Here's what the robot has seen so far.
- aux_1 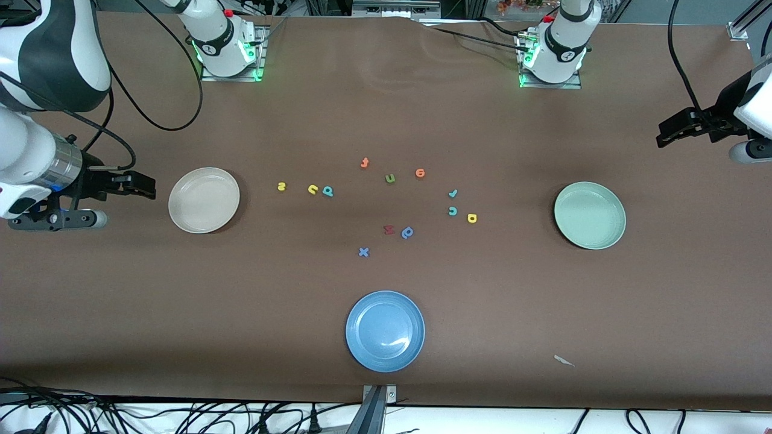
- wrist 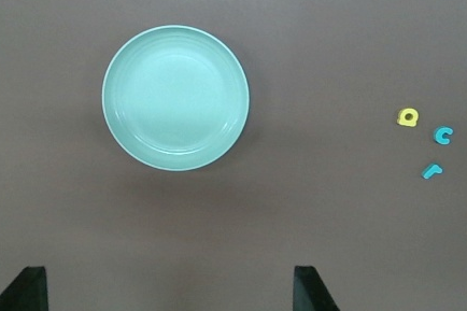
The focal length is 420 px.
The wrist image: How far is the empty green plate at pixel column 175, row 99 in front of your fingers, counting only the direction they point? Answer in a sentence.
The forward offset of the empty green plate at pixel column 175, row 99 from the gripper's fingertips along the gripper's axis is 424 mm.
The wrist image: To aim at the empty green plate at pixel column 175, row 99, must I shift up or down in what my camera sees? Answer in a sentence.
In my own camera frame, to point at the empty green plate at pixel column 175, row 99 I have to go up.
